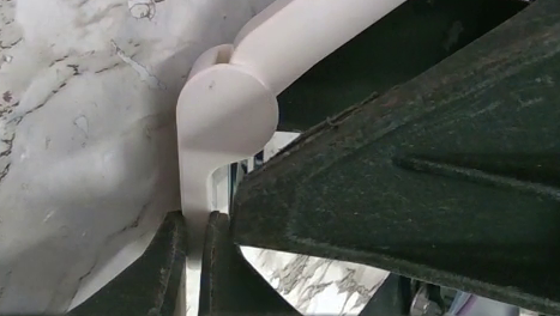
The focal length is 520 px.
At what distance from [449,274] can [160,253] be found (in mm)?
59

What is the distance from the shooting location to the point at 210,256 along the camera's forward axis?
107 millimetres

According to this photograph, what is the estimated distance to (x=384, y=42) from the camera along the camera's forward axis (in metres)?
0.159

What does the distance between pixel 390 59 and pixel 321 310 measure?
0.506 ft

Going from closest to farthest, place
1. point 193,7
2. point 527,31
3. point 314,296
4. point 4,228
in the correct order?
point 527,31 < point 4,228 < point 193,7 < point 314,296

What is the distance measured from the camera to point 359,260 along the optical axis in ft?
0.366

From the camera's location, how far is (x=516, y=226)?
11.0 cm

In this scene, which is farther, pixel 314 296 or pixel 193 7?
pixel 314 296

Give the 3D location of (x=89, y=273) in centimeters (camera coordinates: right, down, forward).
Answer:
(-5.3, 3.2, 14.0)

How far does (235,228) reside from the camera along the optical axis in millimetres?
110

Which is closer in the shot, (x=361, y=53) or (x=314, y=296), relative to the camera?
(x=361, y=53)

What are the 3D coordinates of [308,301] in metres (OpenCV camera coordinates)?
(0.013, 0.070, 0.256)

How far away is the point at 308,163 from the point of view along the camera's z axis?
103 mm

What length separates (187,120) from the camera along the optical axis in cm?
13.0

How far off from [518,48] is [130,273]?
0.079 m

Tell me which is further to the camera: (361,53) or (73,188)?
(361,53)

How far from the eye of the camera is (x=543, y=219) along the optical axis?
4.32 inches

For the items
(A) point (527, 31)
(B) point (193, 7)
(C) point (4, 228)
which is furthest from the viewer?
(B) point (193, 7)

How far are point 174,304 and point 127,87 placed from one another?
0.074 metres

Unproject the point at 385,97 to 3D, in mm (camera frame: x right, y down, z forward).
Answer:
(20, -12, 103)

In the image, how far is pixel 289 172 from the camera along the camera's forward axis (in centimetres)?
10.4

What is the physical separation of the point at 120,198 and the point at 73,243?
0.018 meters
